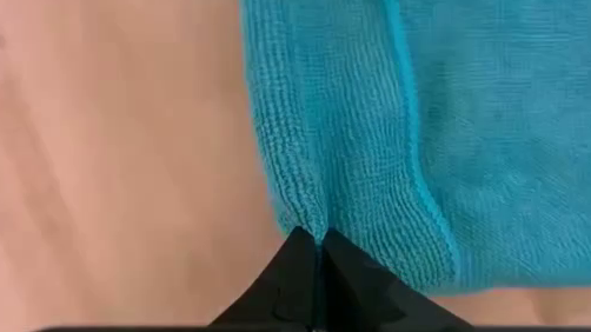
sensor-to-surface at (40, 98) distance = 5.9 inches
depth at the surface at (396, 160) = 4.8 inches
camera depth of the surface at (478, 231) = 4.9 inches
real distance the surface at (231, 179) to the surface at (445, 177) = 3.0 inches
estimated depth of the surface at (31, 171) = 5.8 inches
